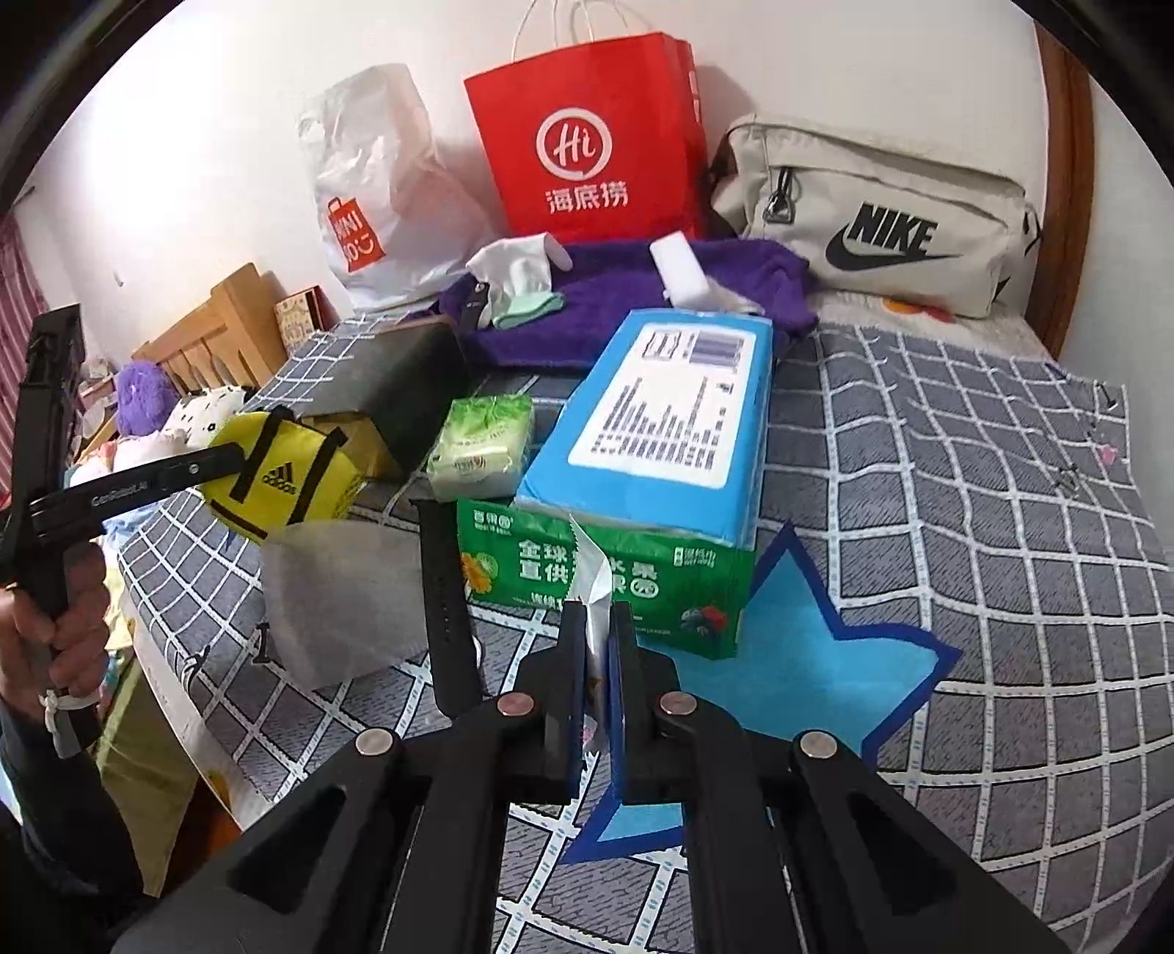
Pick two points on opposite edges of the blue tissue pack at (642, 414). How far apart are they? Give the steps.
Physical size ≈ 9.1 cm
Endpoints: (566, 402), (765, 435)
Apparent size = √((765 - 566)² + (435 - 402)²) = 202 px
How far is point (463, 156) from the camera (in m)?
0.490
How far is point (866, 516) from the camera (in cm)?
19.6
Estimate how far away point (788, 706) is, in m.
0.150
